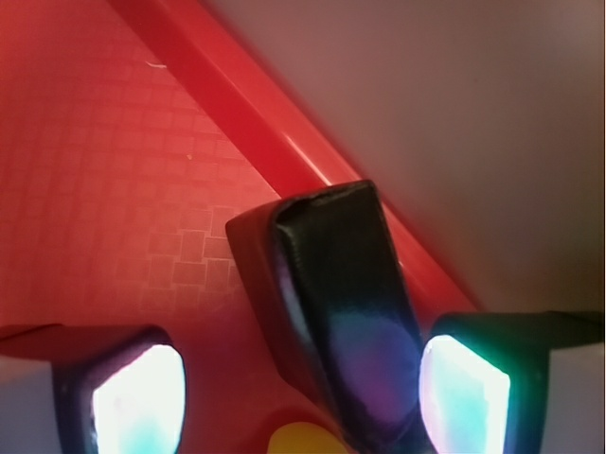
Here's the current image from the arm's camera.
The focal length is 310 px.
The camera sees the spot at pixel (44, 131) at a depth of 10.7cm.
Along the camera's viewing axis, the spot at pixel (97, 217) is 10.5cm out.
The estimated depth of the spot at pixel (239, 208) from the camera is 11.5cm.
